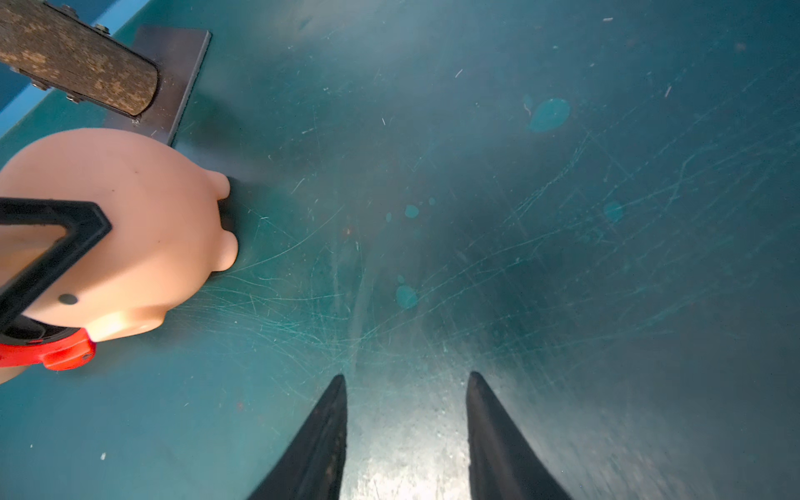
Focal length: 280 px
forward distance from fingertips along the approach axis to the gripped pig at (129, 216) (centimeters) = 7
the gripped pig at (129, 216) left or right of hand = left
